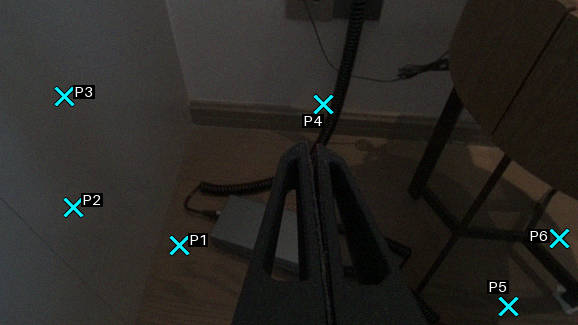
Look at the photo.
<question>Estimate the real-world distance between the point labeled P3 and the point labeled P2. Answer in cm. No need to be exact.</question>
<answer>14</answer>
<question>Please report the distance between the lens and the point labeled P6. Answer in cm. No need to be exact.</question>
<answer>83</answer>
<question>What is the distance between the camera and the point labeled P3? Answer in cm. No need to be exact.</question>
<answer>46</answer>
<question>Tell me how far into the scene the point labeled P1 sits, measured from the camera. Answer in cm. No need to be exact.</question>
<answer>81</answer>
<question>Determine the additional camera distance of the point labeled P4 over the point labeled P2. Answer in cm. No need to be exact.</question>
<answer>44</answer>
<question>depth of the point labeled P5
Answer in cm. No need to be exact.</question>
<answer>75</answer>
